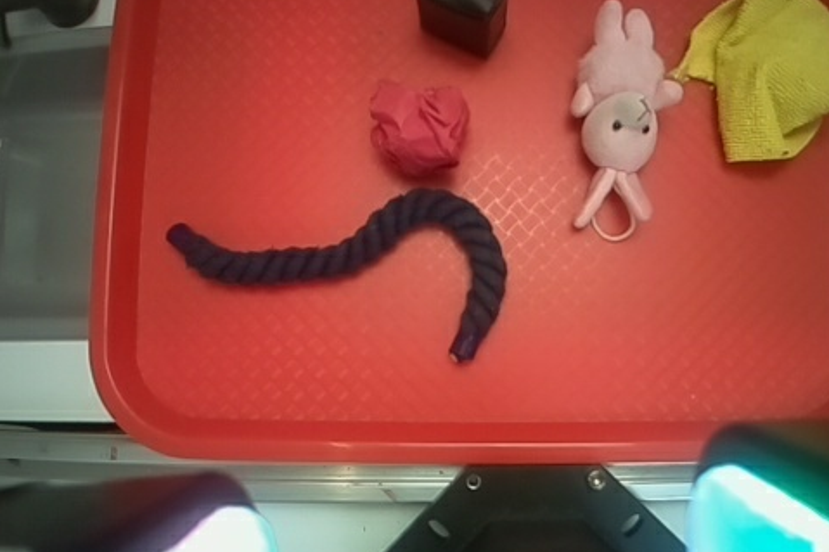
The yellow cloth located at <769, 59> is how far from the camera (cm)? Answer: 27.0 cm
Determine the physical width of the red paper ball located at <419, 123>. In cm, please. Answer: 4.4 cm
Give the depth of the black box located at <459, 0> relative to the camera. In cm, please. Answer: 25.4 cm
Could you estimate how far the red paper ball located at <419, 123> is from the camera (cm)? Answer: 25.0 cm
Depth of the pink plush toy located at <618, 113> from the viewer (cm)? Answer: 26.2 cm
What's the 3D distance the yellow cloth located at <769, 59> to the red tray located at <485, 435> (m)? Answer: 0.229 m
